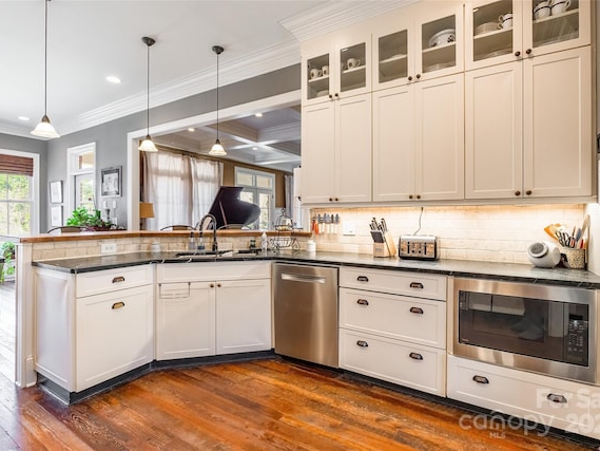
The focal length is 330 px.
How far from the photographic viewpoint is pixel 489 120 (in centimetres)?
225

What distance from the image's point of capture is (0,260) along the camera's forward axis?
396 centimetres

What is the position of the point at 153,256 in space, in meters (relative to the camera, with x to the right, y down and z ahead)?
(-1.27, 0.27, 2.89)

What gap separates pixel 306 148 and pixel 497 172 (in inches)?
62.7

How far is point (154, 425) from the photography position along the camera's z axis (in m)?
2.00

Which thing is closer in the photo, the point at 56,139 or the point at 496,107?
the point at 496,107

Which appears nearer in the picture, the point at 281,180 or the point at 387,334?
the point at 387,334

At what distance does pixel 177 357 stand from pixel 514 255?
279 cm

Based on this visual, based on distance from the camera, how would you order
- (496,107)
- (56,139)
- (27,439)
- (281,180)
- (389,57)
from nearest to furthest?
(27,439), (496,107), (389,57), (56,139), (281,180)

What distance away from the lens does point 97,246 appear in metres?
2.87

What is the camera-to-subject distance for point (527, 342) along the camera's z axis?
1.89m

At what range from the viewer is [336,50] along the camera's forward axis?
9.54ft

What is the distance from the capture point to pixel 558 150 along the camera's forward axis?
2047 millimetres

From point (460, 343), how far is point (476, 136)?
1424 mm

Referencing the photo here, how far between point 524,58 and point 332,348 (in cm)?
246

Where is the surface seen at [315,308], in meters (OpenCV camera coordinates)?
(0.13, 0.68, 2.68)

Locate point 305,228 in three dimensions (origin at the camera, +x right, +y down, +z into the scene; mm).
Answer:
(60, 34, 3474)

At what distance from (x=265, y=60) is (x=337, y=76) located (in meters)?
1.16

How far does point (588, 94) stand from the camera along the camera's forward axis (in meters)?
1.95

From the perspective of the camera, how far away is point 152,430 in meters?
1.95

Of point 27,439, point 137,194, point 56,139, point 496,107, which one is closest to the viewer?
point 27,439

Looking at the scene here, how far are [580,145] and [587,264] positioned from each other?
777 mm

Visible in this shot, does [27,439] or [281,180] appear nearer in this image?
[27,439]
